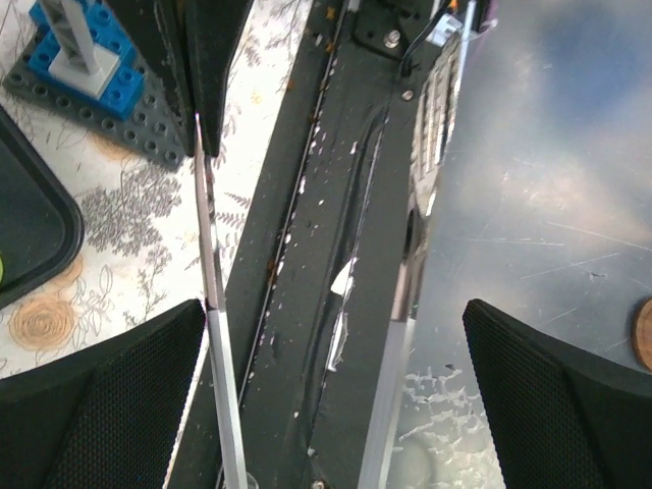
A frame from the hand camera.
Depth-wise, which is further back, the surface at [316, 305] or the surface at [499, 201]?
1) the surface at [316, 305]
2) the surface at [499, 201]
2
Could you check which is nearer to the camera, the surface at [647, 57] or the surface at [487, 203]?
1) the surface at [647, 57]
2) the surface at [487, 203]
2
For this image, determine the depth of the surface at [325, 447].
1) 12.5 cm
2) 60.1 cm
3) 35.7 cm
4) 21.1 cm
3
dist the surface at [487, 203] to the surface at [316, 305]?
1) 20.2 cm
2) 4.7 cm
3) 9.8 cm
4) 2.3 cm
1
Now find how far the surface at [647, 57] is from the surface at [259, 321].
1) 83.7 cm
2) 57.0 cm
3) 122.9 cm
2
Tell me the distance from the camera to the surface at [259, 321].
1) 75.0 cm
2) 35.7 cm
3) 157.9 cm
4) 16.9 cm
2
